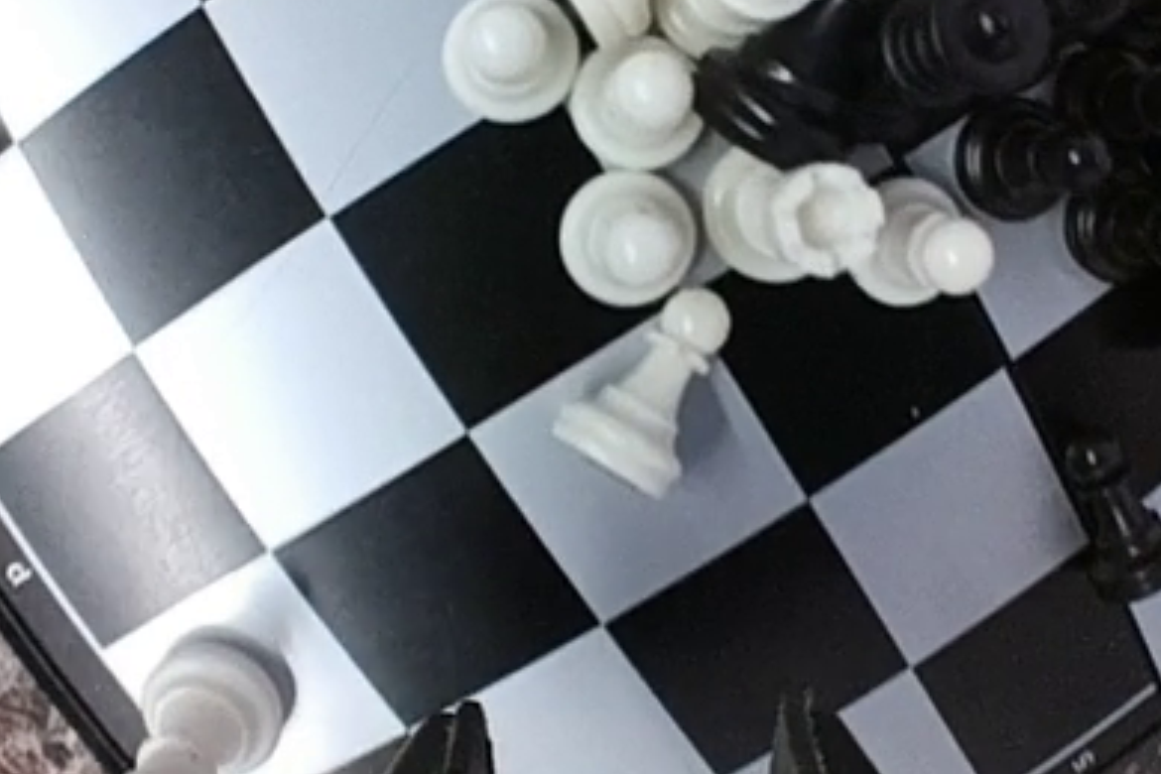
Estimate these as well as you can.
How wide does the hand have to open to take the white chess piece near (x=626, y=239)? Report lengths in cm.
1.6 centimeters.
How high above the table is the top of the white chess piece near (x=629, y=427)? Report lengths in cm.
2.4 centimeters.
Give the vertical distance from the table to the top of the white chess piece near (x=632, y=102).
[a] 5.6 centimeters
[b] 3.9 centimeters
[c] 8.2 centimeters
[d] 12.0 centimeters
[b] 3.9 centimeters
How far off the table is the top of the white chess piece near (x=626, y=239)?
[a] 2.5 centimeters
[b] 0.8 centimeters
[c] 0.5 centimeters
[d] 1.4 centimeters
[a] 2.5 centimeters
